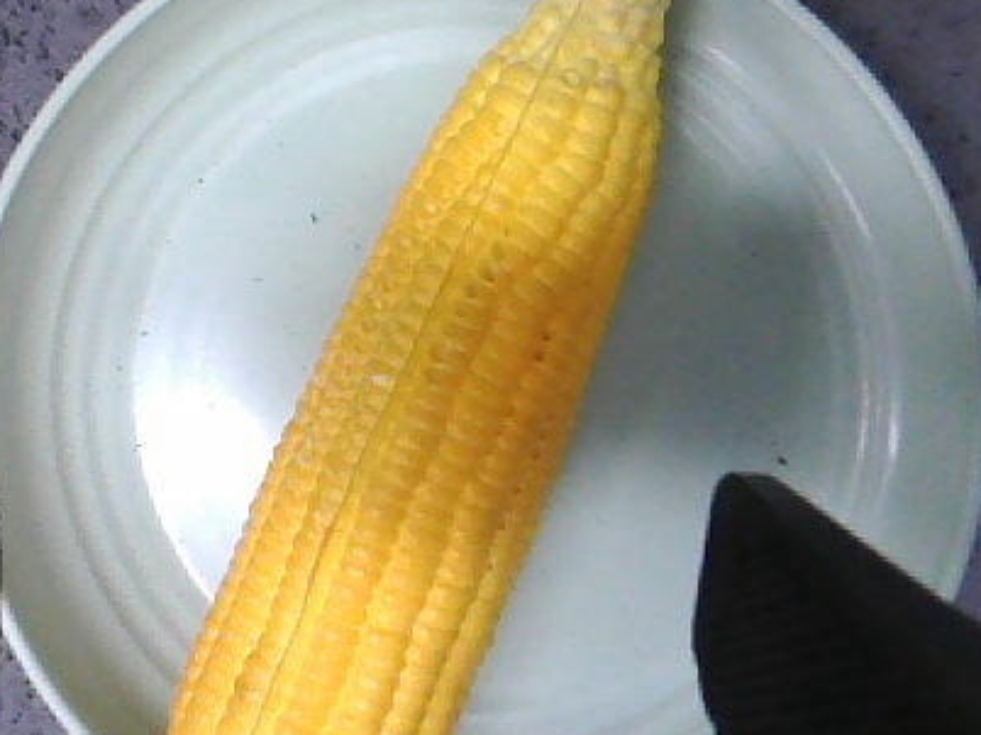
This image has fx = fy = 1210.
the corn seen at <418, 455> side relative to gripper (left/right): Right
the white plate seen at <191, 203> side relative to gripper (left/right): Left
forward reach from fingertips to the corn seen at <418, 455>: 8 cm
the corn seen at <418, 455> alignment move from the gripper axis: Right 1 cm; down 4 cm
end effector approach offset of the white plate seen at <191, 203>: 14 cm
